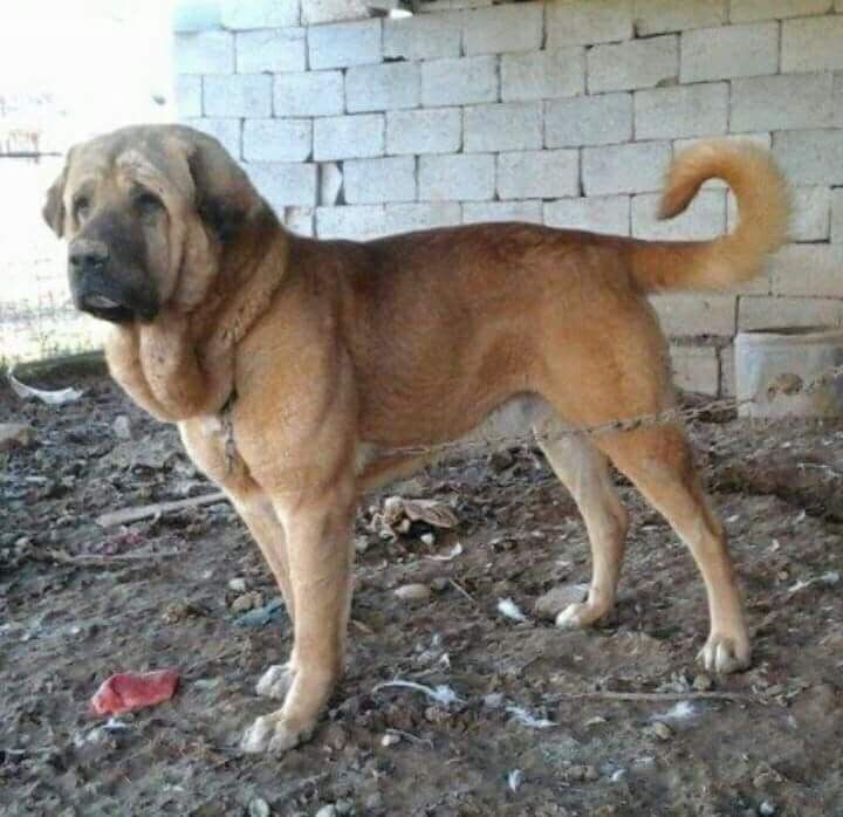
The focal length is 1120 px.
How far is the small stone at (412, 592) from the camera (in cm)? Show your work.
Edges: (393, 592), (431, 592)
Actual size ≈ 15.4 cm
Apparent size = 431 − 393 = 38 px
Distance = focal length × actual size / apparent size = 1120 × 15.4 / 38 = 453.9 cm
